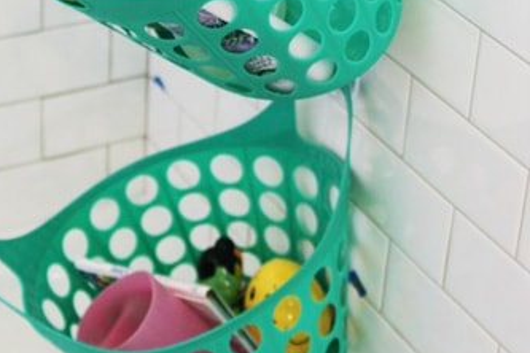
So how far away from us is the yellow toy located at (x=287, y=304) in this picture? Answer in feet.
6.4
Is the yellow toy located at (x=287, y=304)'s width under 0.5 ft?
Yes.
